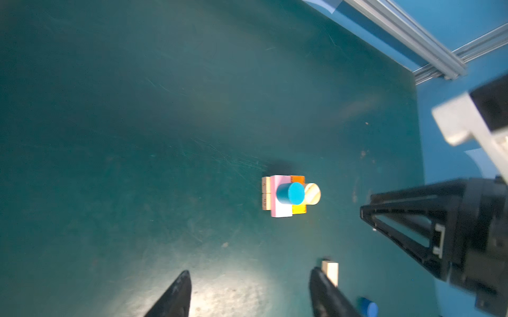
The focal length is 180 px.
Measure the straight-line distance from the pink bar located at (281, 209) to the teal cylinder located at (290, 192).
36 millimetres

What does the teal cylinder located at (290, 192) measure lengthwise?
40 millimetres

